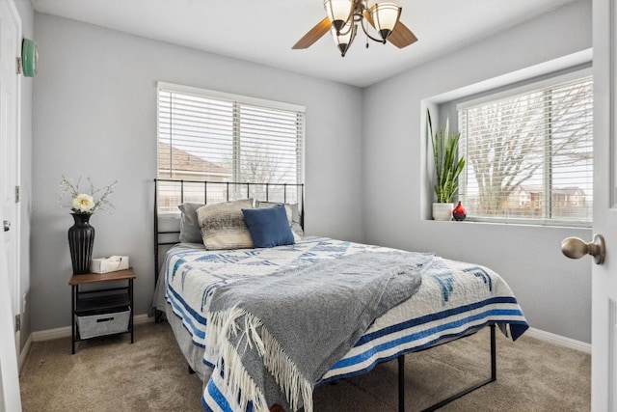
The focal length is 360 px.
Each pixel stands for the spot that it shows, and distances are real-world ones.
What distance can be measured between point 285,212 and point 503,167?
2.15 m

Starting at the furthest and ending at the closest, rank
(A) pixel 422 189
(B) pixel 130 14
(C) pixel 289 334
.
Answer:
1. (A) pixel 422 189
2. (B) pixel 130 14
3. (C) pixel 289 334

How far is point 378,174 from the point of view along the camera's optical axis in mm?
4500

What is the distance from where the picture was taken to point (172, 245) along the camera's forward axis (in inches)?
135

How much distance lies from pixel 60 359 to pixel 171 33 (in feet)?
9.00

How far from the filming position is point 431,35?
3213 millimetres

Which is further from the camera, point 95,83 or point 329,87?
point 329,87

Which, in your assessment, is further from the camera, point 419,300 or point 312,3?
point 312,3

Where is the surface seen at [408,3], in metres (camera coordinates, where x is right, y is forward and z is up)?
(0.74, 2.69, 1.51)

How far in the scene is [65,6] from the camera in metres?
2.78

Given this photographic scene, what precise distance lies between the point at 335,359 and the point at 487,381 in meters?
1.29

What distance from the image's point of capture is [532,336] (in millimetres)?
2988

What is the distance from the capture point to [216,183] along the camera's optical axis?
3.70 meters

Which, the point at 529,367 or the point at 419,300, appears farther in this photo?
the point at 529,367

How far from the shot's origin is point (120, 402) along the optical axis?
1949mm

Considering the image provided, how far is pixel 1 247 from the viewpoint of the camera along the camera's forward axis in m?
1.30

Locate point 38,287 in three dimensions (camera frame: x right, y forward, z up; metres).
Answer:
(-2.15, 2.86, -0.64)

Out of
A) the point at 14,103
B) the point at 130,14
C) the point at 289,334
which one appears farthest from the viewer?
the point at 130,14

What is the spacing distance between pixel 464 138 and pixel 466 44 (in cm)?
94

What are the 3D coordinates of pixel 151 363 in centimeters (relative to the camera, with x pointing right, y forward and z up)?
(-106, 243, -106)

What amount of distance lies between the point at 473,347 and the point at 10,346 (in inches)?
109

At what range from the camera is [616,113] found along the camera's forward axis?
705 millimetres

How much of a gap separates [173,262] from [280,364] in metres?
1.58
